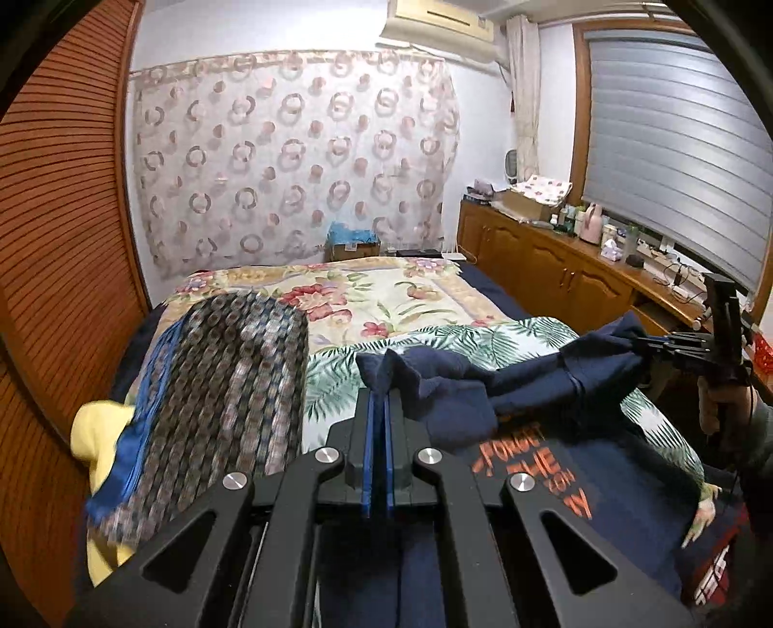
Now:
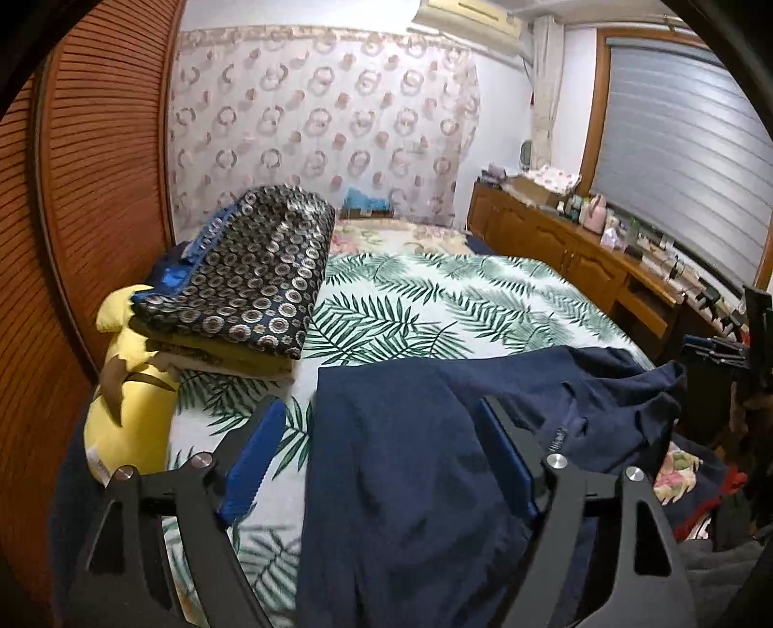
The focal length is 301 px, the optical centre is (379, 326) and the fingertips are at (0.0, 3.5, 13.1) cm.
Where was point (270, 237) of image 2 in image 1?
[225, 395]
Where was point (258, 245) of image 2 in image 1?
[211, 409]
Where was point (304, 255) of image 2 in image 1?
[269, 431]
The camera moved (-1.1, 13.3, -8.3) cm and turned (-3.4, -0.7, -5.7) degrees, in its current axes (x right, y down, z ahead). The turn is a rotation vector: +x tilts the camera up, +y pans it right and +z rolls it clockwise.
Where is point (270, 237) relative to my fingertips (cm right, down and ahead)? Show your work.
Match in image 1: (225, 395)
Lens distortion: too large to triangulate
Depth ≈ 31.3 cm
Right of the camera ≈ -12.2 cm
Down from the camera ≈ -10.0 cm
Offset = (right, down, depth) - fingertips = (-12.2, -10.0, 31.3) - (0.0, 3.5, 13.1) = (-12.2, -13.5, 18.2) cm
Between the fingers? no
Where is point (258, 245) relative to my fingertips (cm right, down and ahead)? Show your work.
Match in image 1: (211, 409)
Lens distortion: too large to triangulate
Depth ≈ 30.0 cm
Right of the camera ≈ -13.1 cm
Down from the camera ≈ -8.8 cm
Offset = (right, down, depth) - fingertips = (-13.1, -8.8, 30.0) - (0.0, 3.5, 13.1) = (-13.1, -12.3, 16.9) cm
Between the fingers? no
